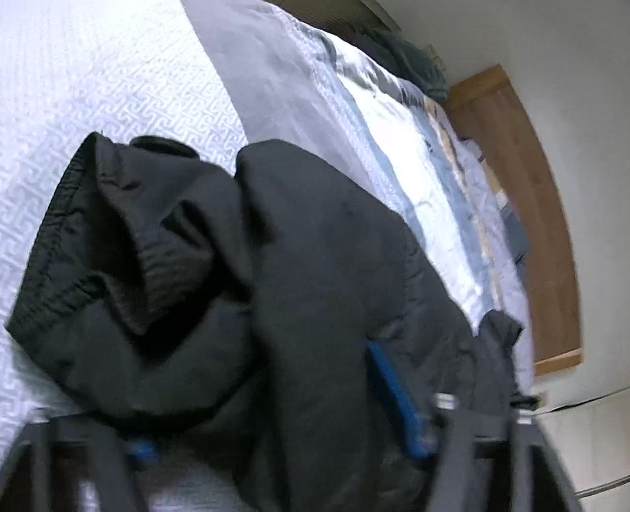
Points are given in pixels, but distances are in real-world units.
how far is it pixel column 404, row 46 to pixel column 399, row 323
Approximately 61.8 in
Tell me if pixel column 453, row 79 is farther away than pixel column 188, row 389.
Yes
How far do you reckon pixel column 188, row 389 is from pixel column 453, row 79?
Approximately 71.4 in
Is pixel column 426, row 144 less than 17 in away from where the picture was taken?
No
I'd like the distance from the camera to pixel column 404, row 46.
Approximately 46.8 in
What is the depth value of pixel column 399, row 323?
Approximately 5.6 in
How far does the camera sit from pixel column 418, row 433?
Approximately 2.5 in
